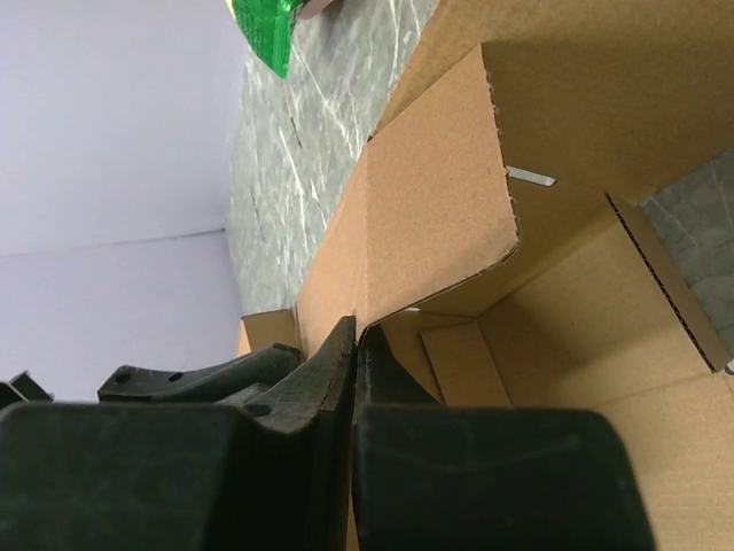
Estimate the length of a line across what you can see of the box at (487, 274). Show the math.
Physical span ~ 13.7 cm
Endpoints: (309, 274), (678, 274)
Apparent span = 678 - 309 = 369 px
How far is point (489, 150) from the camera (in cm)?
8.8
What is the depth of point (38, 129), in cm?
62.7
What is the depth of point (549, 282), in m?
0.197
